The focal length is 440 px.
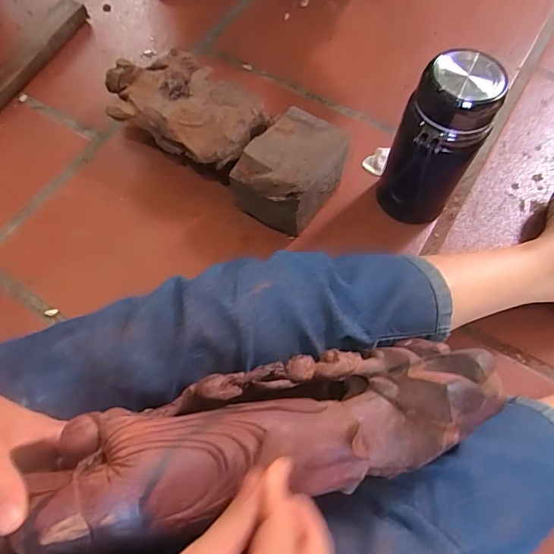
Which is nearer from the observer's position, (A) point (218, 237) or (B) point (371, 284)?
(B) point (371, 284)

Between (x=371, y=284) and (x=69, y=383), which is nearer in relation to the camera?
(x=69, y=383)

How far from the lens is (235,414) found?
0.29 m

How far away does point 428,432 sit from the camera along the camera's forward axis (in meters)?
0.31

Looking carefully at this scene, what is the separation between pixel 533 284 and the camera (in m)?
0.48

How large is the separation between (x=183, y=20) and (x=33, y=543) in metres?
0.85

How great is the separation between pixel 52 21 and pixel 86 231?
42.0cm

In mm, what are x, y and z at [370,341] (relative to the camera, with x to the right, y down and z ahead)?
(84, 58, 389)

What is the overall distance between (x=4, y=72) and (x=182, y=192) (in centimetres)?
38.6

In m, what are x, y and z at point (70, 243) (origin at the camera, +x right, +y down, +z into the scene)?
(-0.293, -0.047, 0.616)

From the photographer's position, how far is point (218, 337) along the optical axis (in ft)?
1.13

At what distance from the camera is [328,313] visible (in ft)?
1.24

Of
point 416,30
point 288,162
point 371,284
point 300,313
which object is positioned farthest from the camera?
point 416,30

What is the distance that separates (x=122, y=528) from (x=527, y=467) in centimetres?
32.9

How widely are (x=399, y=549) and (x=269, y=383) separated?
15.1 cm

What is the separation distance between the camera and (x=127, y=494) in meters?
0.24

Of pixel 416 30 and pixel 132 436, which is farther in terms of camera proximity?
pixel 416 30

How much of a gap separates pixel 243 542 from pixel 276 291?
0.19 meters

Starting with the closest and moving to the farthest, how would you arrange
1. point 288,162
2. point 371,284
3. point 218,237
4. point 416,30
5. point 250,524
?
point 250,524, point 371,284, point 288,162, point 218,237, point 416,30

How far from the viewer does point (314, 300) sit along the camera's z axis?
14.85 inches

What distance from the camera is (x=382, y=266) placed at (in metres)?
0.43

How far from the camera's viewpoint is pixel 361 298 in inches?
15.86

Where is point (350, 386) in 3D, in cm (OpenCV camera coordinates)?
(6.4, 9.5, 37.8)
